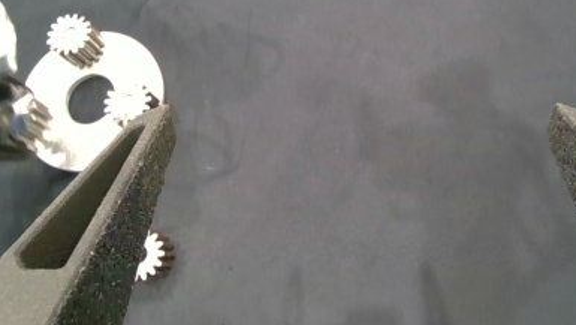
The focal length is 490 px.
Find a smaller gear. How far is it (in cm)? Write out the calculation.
Position in the image: (154, 267)
Endpoints: (151, 277), (163, 235)
Size in pixels = sqrt((163 - 151)^2 + (277 - 235)^2) = 44 px
Real size: about 3.4 cm
Depth = focal length * real size / size in pixels = 490 * 3.4 / 44 = 37.9 cm
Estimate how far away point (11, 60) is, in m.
0.324
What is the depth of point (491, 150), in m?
0.415
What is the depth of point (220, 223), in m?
0.417
